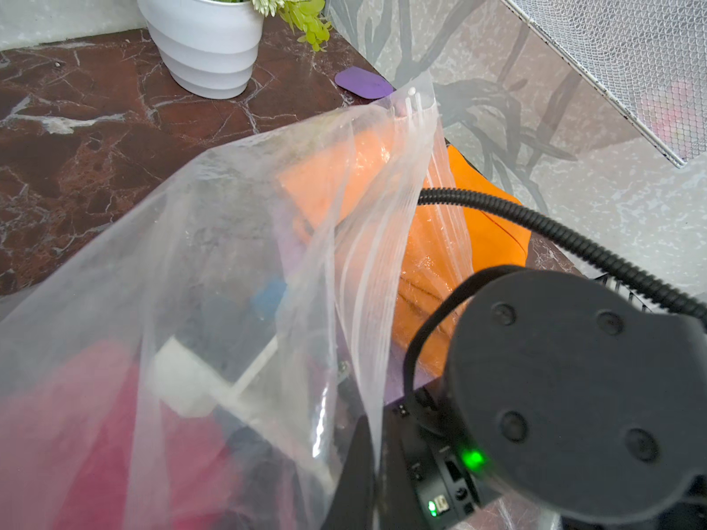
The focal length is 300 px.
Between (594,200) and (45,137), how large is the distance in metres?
0.702

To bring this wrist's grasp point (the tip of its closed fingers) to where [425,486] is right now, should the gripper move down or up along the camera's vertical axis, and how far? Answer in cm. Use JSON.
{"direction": "down", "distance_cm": 3.7}

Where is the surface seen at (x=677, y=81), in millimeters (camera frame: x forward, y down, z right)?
(293, -187, 351)

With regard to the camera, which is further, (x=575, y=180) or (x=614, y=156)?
(x=575, y=180)

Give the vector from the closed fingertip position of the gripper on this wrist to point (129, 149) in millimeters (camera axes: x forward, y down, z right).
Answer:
(226, -161, -235)

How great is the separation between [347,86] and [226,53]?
19.7 cm

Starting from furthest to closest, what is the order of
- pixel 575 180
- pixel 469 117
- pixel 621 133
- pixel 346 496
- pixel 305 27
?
pixel 469 117, pixel 575 180, pixel 621 133, pixel 305 27, pixel 346 496

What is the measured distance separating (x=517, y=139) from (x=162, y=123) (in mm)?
515

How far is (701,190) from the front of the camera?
1.201 feet

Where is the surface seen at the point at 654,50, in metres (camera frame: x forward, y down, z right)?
(0.311, -0.230, 0.344)

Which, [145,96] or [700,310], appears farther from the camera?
[145,96]

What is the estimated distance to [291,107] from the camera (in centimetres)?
41.9

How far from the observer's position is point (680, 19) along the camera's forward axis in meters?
0.296

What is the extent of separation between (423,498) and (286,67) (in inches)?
20.03

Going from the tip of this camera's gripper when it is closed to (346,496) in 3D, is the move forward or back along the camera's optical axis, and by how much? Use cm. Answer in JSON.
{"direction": "back", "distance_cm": 3.0}

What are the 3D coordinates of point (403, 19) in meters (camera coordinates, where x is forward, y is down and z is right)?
(0.506, -0.400, 0.088)

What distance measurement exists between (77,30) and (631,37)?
645 mm

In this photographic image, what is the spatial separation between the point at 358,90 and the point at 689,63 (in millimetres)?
400

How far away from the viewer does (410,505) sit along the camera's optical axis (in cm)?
6.1

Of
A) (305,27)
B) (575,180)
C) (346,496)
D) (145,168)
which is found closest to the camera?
(346,496)

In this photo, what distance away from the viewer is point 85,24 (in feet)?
1.197

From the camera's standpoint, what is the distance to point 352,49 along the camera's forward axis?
20.63 inches

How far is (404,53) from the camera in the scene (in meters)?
0.535

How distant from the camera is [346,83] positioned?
0.472m

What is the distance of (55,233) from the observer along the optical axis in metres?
0.270

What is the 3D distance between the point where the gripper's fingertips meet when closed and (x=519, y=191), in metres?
0.561
